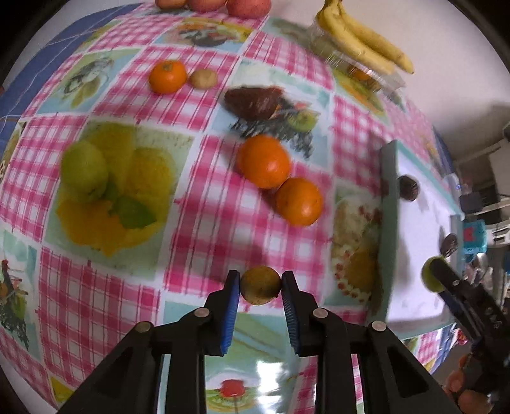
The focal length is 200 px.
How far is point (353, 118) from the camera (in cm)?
20.1
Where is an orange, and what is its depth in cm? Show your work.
Pixel: (263, 160)
Edge pixels: (244, 176), (283, 147)
Size in pixels = √((283 - 244)² + (176 - 147)²) = 49 px
Actual size ≈ 3.3 cm
Distance = focal length × actual size / size in pixels = 200 × 3.3 / 49 = 13.5 cm
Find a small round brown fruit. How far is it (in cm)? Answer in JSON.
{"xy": [261, 282], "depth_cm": 11.1}
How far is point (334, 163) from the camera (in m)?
0.181
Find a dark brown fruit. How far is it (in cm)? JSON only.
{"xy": [410, 190], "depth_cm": 17.8}
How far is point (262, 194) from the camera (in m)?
0.151
